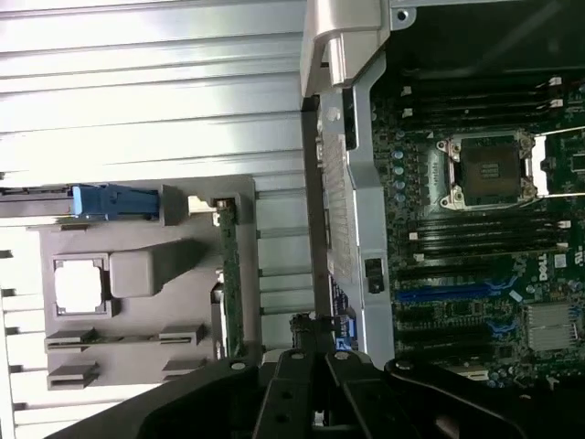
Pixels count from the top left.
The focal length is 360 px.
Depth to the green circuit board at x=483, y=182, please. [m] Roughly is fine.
0.35 meters.

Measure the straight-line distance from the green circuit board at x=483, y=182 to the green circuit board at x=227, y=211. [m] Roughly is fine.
0.25 meters.

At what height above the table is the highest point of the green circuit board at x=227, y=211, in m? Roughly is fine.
0.07 meters.

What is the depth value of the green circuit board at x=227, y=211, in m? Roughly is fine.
0.30 meters.

